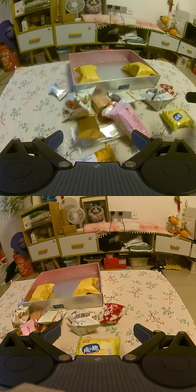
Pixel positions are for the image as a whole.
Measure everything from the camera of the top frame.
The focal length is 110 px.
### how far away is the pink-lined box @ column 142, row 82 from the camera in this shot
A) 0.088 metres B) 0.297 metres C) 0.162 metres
B)

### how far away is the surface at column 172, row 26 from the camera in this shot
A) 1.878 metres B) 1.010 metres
B)

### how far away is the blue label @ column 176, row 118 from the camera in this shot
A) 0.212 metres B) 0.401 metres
A)

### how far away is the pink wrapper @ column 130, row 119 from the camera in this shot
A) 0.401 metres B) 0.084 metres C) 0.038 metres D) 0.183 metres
D)

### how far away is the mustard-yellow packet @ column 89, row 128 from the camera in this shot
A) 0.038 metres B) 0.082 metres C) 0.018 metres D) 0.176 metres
D)

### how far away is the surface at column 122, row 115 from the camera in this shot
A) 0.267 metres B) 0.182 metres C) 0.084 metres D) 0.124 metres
B)

